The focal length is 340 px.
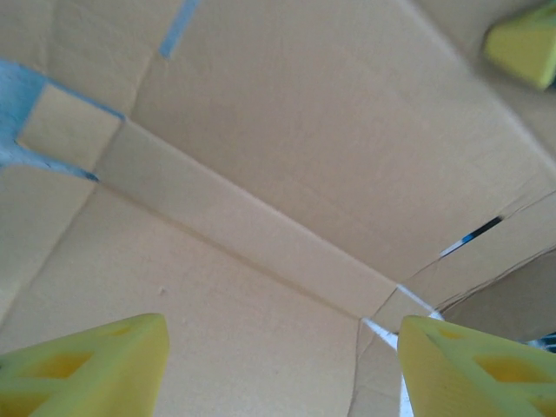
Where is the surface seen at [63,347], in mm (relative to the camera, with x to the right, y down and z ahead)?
(-45, 30, 71)

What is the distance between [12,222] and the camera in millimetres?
209

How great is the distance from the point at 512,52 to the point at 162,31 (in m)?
0.19

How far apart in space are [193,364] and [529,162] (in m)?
0.28

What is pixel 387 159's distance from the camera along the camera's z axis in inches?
9.46

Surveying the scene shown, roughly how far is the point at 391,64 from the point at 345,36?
33 millimetres

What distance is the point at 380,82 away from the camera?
20.7cm

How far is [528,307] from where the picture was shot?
28.1 cm

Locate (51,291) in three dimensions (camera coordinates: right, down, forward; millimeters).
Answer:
(-140, 52, 207)

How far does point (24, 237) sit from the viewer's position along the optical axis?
20.9 centimetres

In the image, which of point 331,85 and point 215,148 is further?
point 215,148

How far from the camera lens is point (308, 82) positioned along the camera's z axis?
0.21 metres

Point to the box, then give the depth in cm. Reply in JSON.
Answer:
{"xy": [287, 156], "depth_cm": 24.3}

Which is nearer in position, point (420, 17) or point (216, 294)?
point (420, 17)

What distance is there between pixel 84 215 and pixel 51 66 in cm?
9.7

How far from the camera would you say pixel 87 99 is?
0.713ft

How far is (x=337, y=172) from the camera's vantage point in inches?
9.82

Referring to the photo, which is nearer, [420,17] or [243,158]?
[420,17]
